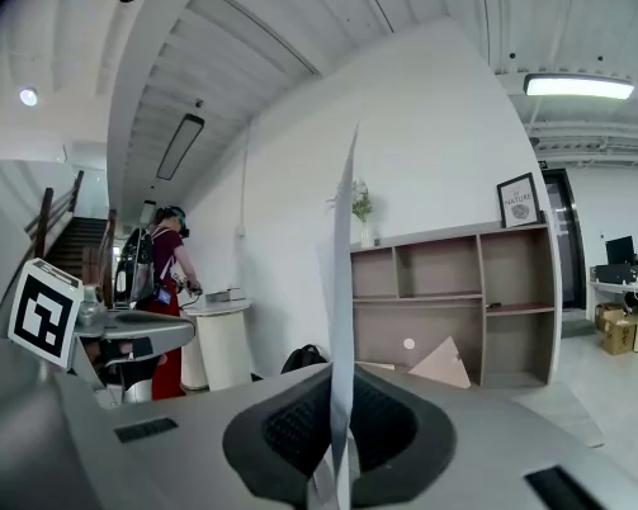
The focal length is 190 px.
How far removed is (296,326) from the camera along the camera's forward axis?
3.777ft

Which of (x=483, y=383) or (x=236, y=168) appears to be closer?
(x=483, y=383)

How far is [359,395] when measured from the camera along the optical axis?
8.3cm

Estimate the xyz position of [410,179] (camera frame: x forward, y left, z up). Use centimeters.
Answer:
(77.2, -40.0, 34.5)

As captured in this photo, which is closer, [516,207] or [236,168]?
[516,207]

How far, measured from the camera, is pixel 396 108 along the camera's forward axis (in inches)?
32.21

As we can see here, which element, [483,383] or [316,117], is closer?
[483,383]

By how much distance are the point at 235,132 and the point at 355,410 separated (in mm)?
2397

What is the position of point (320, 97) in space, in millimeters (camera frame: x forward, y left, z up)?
(1151, 21, 1107)

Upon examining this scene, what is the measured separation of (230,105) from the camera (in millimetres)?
1474

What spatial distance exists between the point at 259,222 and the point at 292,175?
1.418 ft

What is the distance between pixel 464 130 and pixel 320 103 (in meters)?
0.950

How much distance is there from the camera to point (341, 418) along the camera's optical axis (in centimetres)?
8.2

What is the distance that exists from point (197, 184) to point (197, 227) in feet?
2.247

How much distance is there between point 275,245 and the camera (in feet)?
4.252

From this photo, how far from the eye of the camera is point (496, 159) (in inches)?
21.35

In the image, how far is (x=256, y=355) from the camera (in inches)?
55.79
